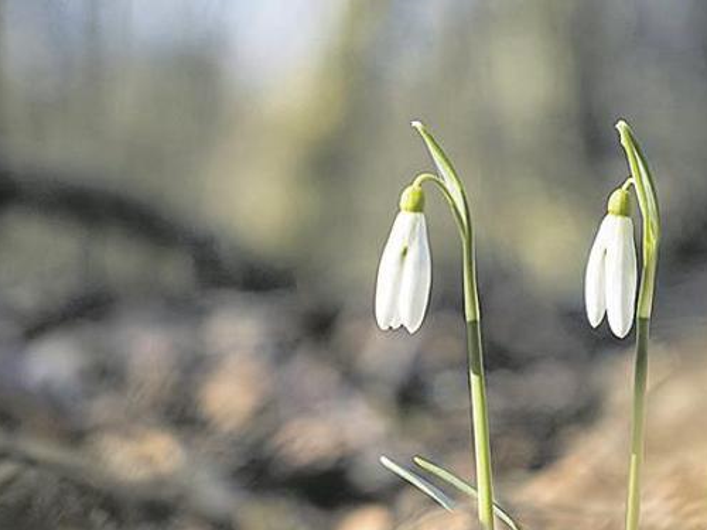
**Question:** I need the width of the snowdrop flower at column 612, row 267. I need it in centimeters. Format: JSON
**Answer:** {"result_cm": 1.0}

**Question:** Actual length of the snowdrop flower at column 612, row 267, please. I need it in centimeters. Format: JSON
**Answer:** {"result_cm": 2.9}

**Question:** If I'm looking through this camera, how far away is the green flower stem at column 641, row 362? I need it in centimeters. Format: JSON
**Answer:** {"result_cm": 45.9}

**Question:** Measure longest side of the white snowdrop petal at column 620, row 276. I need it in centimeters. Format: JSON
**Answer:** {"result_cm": 2.4}

